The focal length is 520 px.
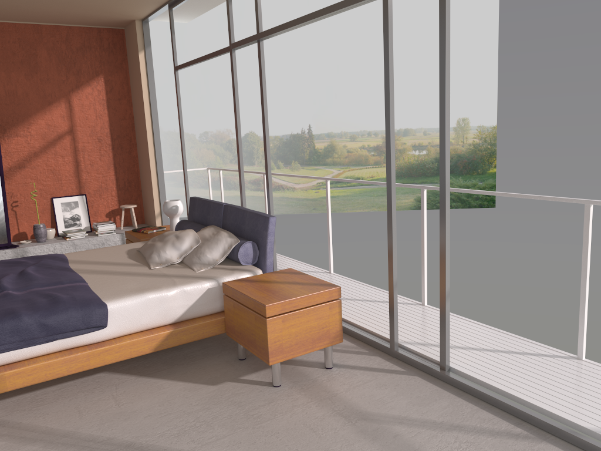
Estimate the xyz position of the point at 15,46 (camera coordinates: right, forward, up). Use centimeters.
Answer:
(-375, 685, 236)

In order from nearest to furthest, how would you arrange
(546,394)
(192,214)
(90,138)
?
1. (546,394)
2. (192,214)
3. (90,138)

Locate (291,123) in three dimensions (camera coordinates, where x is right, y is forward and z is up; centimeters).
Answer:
(-42, 2384, 469)

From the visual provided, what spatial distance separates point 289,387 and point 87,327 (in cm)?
130

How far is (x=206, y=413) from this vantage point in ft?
9.84

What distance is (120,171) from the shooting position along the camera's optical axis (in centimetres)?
778

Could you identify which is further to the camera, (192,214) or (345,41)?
(345,41)

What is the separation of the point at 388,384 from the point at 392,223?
3.34ft

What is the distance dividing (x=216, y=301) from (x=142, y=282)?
21.5 inches

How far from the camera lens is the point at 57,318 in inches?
123

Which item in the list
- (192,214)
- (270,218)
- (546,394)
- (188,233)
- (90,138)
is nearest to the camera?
(546,394)

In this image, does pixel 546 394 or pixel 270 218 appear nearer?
pixel 546 394

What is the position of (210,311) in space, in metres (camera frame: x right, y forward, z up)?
(-0.64, 3.71, -0.61)

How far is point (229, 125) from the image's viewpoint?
79.4 feet

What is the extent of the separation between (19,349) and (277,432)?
5.25 ft

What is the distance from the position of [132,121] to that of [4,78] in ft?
5.60

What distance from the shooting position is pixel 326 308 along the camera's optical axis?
3347mm

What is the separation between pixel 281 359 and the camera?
10.5 ft

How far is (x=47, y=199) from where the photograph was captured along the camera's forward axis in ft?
23.9

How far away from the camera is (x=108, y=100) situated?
24.8 feet

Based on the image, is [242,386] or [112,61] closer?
[242,386]

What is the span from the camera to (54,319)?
3115 millimetres

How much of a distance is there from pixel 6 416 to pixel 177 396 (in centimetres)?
99
